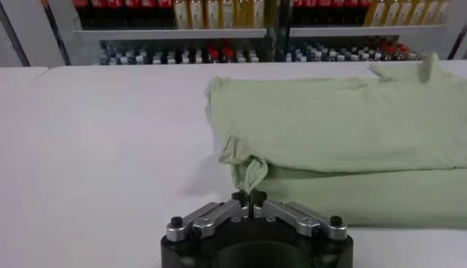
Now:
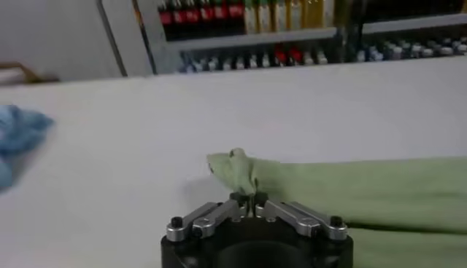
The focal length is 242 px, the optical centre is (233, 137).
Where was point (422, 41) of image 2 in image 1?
[336, 48]
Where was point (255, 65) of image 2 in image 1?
[188, 61]
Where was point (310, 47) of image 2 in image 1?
[242, 46]
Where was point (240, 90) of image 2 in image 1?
[172, 87]
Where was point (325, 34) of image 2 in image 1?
[256, 34]
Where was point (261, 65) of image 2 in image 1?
[194, 61]
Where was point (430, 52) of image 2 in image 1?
[343, 57]
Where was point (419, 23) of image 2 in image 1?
[334, 31]
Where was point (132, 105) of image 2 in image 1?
[29, 103]
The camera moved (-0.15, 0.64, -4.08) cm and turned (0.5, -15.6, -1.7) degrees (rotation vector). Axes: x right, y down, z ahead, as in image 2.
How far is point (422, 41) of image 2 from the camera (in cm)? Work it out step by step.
Same point in image 1: (336, 48)
Lens distortion: small
With the camera's turn undone = (336, 48) rotated by (-0.5, 15.6, 1.7) degrees = (429, 39)
Shift in x = 429 - 422 = 7 px, too small to triangulate
Depth by eye ~ 127.6 cm
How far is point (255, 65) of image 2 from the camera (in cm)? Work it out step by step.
Same point in image 1: (188, 61)
Lens distortion: small
With the camera's turn undone = (188, 61) rotated by (-0.5, 15.6, 1.7) degrees = (257, 64)
Shift in x = 257 - 255 = 2 px, too small to triangulate
Depth by eye ~ 128.6 cm
